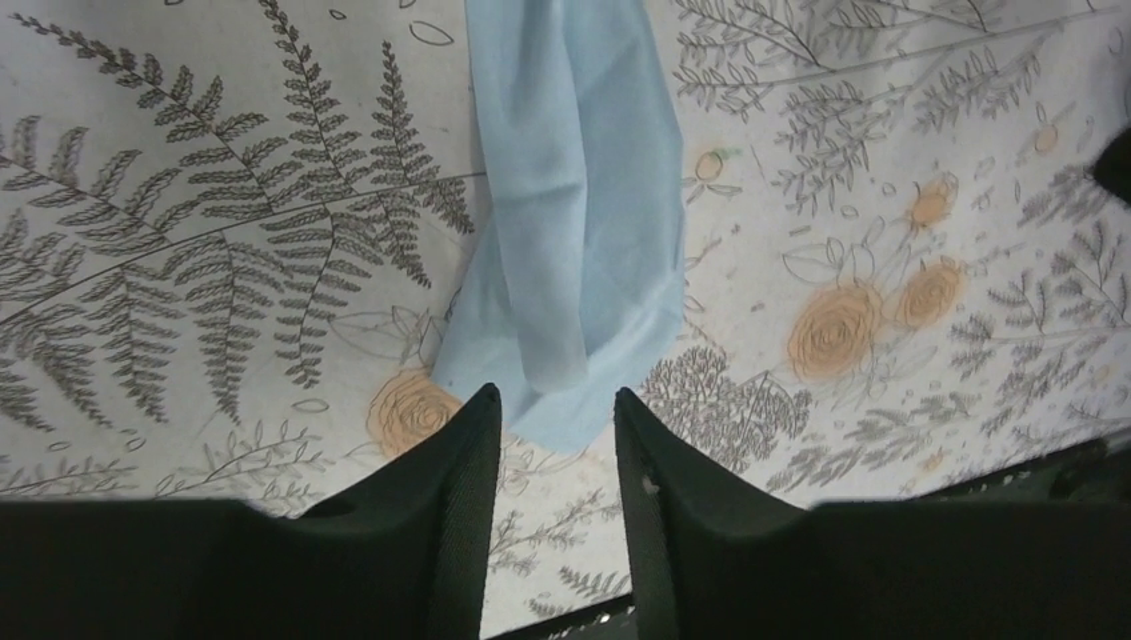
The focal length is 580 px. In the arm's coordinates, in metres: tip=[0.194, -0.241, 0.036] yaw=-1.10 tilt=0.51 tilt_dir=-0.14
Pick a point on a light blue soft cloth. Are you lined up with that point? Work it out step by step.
Light blue soft cloth: at (567, 319)
Going straight down, the gripper lands at: (542, 366)
Error right in the picture ~ 0.007 m
Error up in the picture ~ 0.016 m
Picture right, in the arm's axes = (cos(yaw), sin(yaw)) = (cos(-1.10), sin(-1.10)) = (0.454, -0.891)
Picture up, in the arm's axes = (-sin(yaw), cos(yaw)) = (0.891, 0.454)
Move = error right * picture right + error up * picture up = 0.007 * (0.454, -0.891) + 0.016 * (0.891, 0.454) = (0.017, 0.001) m
Goal = tip + move = (0.194, -0.241) + (0.017, 0.001) = (0.211, -0.240) m
Distance to move = sqrt(0.017**2 + 0.001**2) = 0.017 m
Lined up (within 0.02 m)? 0.017 < 0.02, so yes
